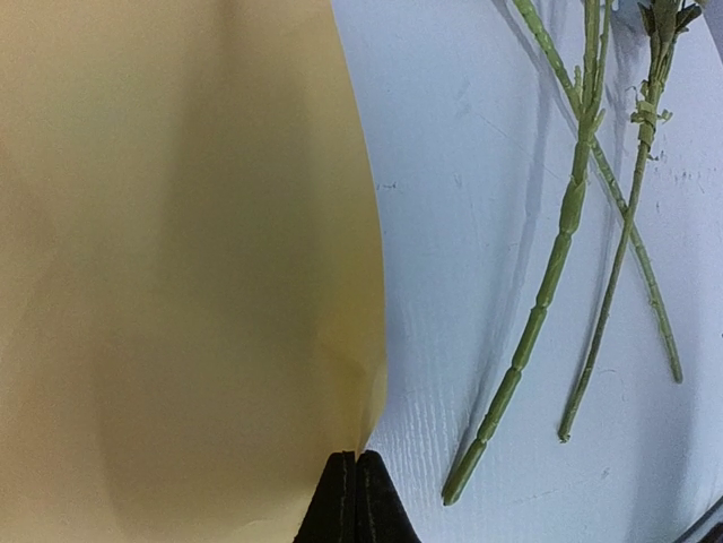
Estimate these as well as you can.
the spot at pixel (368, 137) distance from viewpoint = 14 cm.
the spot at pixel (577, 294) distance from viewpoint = 16 cm.
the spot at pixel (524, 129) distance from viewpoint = 15 cm.
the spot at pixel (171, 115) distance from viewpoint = 12 cm.
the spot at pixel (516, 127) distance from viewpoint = 15 cm.
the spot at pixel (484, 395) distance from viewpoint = 15 cm.
